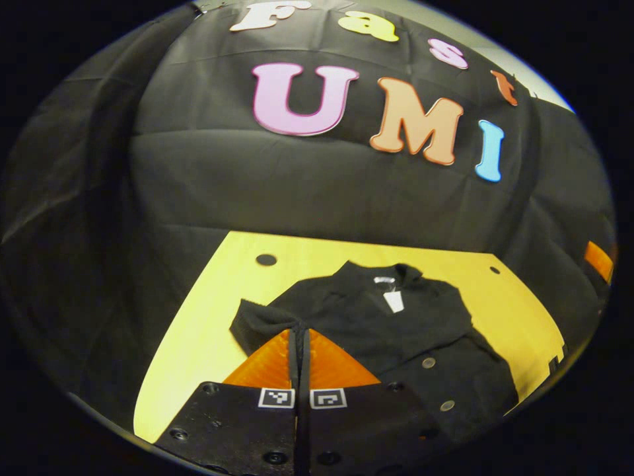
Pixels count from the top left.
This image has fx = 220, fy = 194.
distance camera the yellow tabletop at x=196, y=330
Answer:
10.8 inches
How far into the scene is the black garment at x=387, y=330, counting from the camera?
Answer:
13.1 inches
Is pixel x=389, y=341 or is pixel x=340, y=94 the farther one from the camera?
Answer:
pixel x=340, y=94
